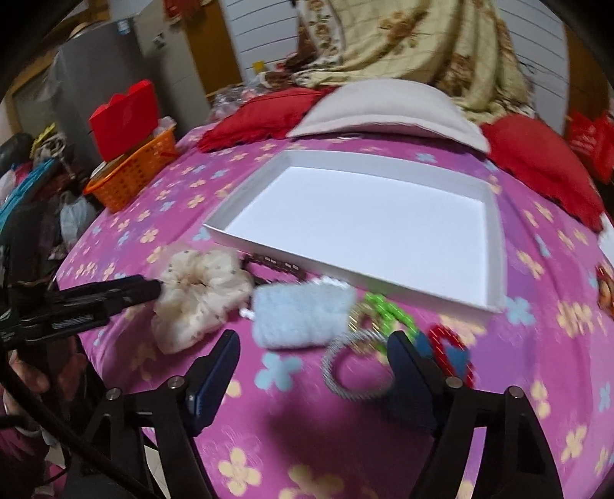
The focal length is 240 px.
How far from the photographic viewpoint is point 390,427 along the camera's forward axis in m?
0.138

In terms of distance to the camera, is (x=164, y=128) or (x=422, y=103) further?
(x=164, y=128)

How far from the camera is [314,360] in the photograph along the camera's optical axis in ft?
0.600

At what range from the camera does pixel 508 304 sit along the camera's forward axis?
17.0cm

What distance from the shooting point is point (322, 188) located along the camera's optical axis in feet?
1.083

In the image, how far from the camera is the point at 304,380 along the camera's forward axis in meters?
0.174

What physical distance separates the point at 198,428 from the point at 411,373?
0.082 meters

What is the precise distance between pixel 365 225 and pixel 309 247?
7.0cm

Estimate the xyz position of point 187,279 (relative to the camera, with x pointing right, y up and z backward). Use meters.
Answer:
(-0.126, -0.007, -0.223)

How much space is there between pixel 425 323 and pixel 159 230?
42.6 cm

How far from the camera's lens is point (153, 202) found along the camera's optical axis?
448 millimetres

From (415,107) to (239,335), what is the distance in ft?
1.600

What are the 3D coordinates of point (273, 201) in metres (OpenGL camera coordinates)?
(-0.052, 0.103, -0.331)

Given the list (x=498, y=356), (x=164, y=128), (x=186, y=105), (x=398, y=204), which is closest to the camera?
(x=498, y=356)

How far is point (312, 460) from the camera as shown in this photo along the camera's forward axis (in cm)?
13.2

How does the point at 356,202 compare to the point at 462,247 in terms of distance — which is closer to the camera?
the point at 462,247

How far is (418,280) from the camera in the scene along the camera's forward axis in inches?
8.26

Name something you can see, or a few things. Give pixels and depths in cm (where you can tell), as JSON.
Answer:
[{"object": "white tray", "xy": [495, 245], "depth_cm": 19.1}, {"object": "silver ring", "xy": [354, 364]}]
